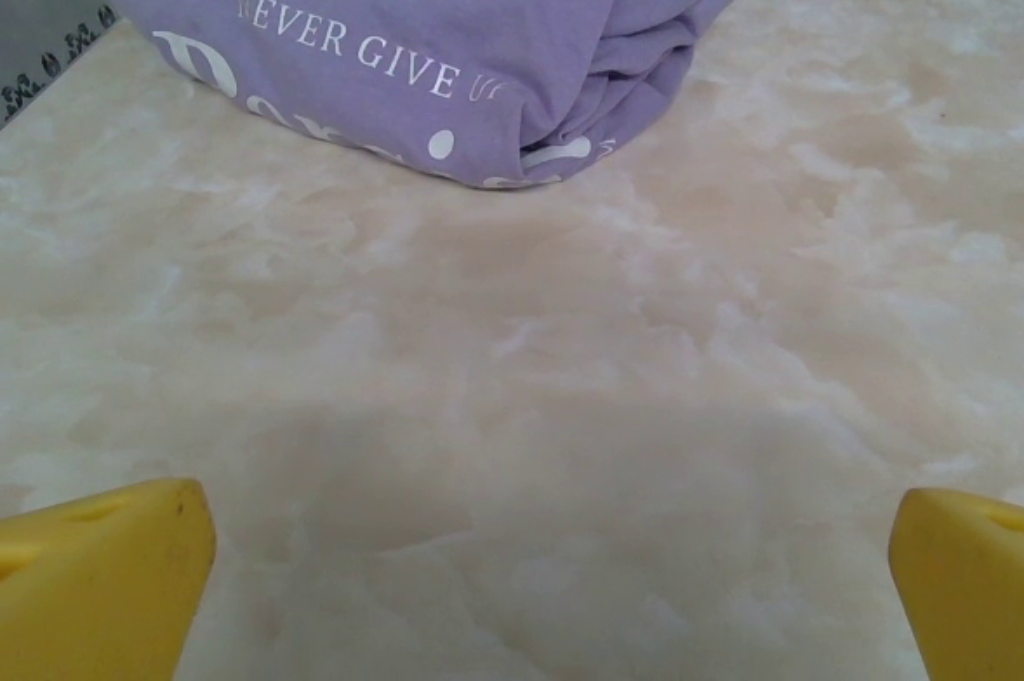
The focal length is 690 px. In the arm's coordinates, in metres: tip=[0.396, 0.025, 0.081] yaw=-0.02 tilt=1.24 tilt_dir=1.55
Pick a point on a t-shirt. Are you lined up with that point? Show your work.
T-shirt: at (435, 11)
Going straight down, the gripper lands at: (546, 665)
Offset right in the picture ≈ -0.040 m
Offset up in the picture ≈ 0.182 m
Picture right, in the arm's axes = (cos(yaw), sin(yaw)) = (cos(-0.02), sin(-0.02)) = (1.000, -0.020)
Picture up, in the arm's axes = (-sin(yaw), cos(yaw)) = (0.020, 1.000)
Move = offset right × picture right + offset up × picture up = -0.040 × (1.000, -0.020) + 0.182 × (0.020, 1.000) = (-0.036, 0.183) m
Target = tip + move = (0.396, 0.025) + (-0.036, 0.183) = (0.360, 0.208) m
Distance to move = √((-0.036)² + 0.183²) = 0.187 m
Lined up (within 0.02 m)? 0.187 ≥ 0.02, so no
